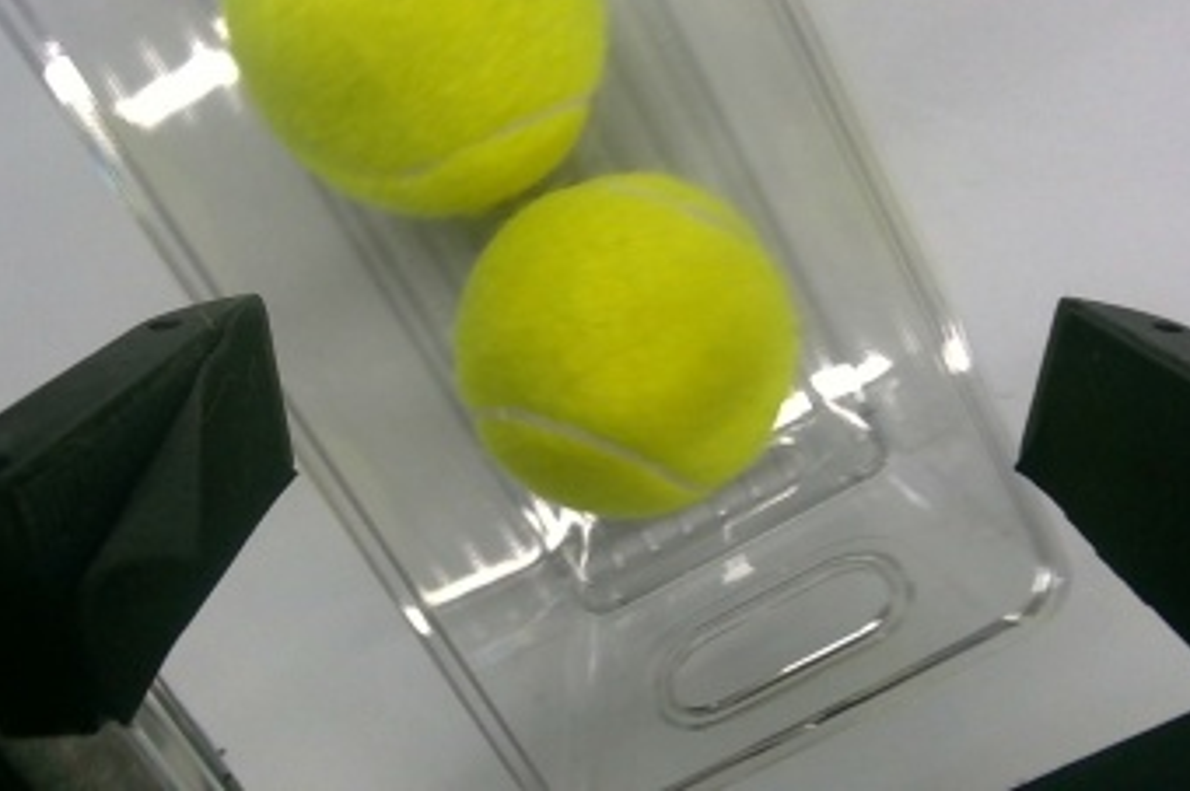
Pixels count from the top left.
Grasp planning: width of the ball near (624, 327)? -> 0.065 metres.
